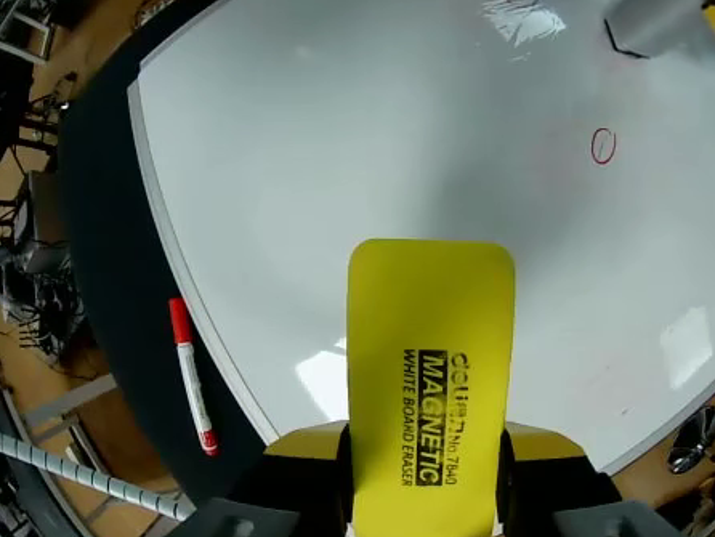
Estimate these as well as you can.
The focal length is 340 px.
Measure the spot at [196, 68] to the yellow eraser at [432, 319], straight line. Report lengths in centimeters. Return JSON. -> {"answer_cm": 32}
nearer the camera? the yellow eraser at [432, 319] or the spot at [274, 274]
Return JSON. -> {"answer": "yellow eraser at [432, 319]"}
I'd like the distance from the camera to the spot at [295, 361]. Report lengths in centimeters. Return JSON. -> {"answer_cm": 24}
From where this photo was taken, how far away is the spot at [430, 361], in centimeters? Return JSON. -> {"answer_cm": 8}
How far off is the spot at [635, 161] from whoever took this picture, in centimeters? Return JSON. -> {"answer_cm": 19}
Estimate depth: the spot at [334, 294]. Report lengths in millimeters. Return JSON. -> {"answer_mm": 235}
